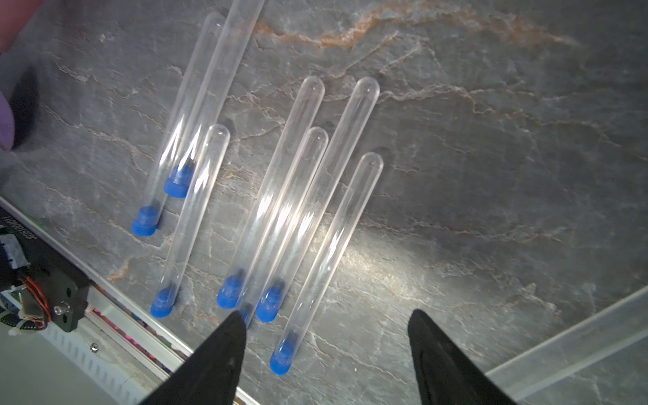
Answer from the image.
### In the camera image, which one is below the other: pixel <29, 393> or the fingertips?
Pixel <29, 393>

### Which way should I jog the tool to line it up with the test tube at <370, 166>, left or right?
Right

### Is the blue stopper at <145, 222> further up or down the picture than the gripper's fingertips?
Up

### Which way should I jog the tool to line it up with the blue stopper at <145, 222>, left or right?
Left

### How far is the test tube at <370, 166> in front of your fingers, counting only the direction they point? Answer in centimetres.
6.5 cm

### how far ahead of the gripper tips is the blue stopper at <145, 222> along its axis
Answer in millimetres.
84 mm

